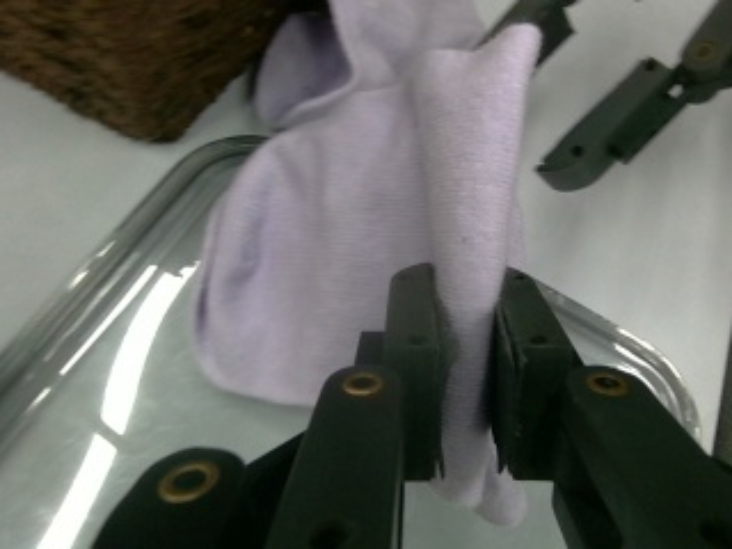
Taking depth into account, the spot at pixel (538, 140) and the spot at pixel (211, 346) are sixteen centimetres apart.
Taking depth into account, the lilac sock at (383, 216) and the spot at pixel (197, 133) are ten centimetres apart.
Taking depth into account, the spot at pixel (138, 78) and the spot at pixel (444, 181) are ten centimetres apart.
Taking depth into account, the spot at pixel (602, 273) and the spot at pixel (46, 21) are twenty centimetres apart.
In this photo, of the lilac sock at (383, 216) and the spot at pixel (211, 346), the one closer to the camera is the lilac sock at (383, 216).
